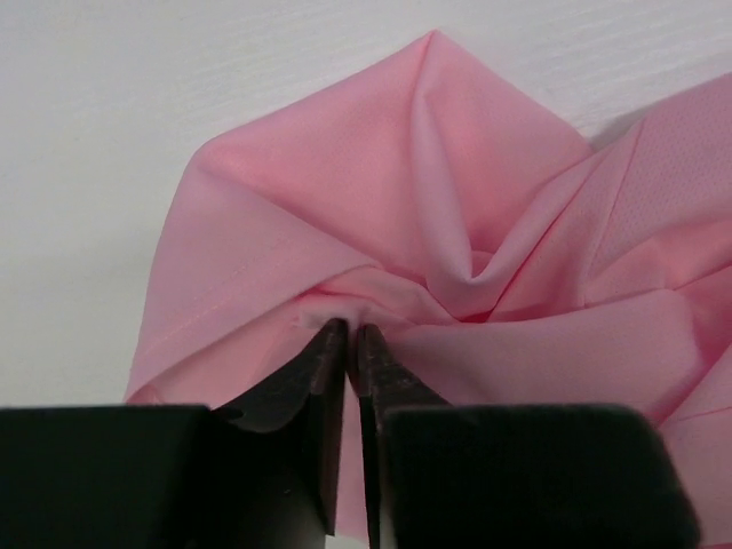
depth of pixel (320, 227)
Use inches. Around 6 inches.
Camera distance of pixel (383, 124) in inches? Roughly 5 inches.
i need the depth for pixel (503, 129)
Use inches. Estimated at 5 inches.
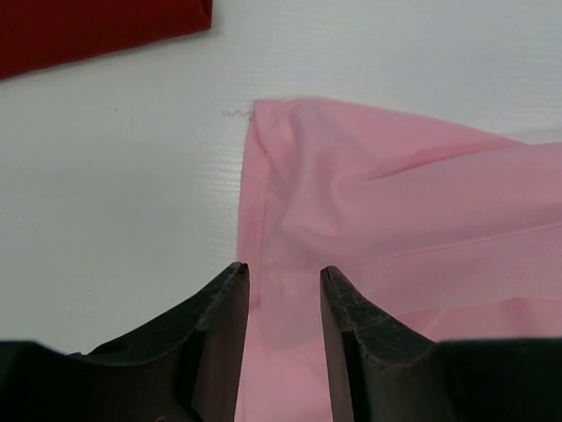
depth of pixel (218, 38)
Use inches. Around 10 inches.
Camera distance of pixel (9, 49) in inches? Roughly 11 inches.
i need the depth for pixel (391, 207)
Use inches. Estimated at 10 inches.
